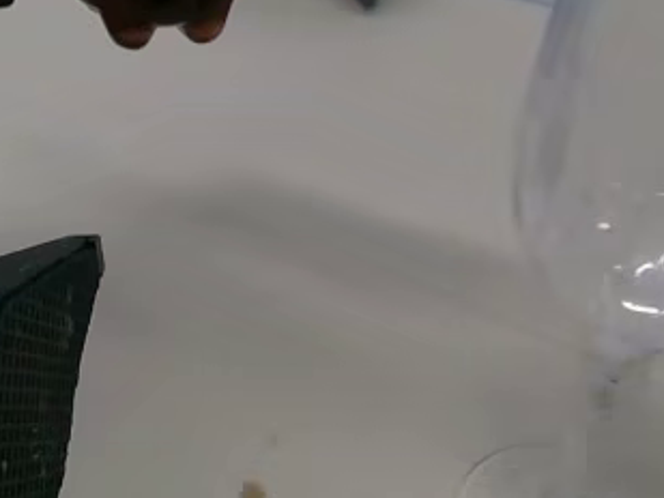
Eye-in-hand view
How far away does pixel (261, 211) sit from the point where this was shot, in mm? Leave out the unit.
397
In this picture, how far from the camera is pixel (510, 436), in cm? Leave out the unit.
29.1
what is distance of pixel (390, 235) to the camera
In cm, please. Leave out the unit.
38.8
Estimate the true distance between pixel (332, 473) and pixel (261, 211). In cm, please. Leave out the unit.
15.5
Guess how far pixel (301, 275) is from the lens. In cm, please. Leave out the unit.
35.8
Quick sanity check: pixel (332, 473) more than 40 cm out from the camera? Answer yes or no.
no
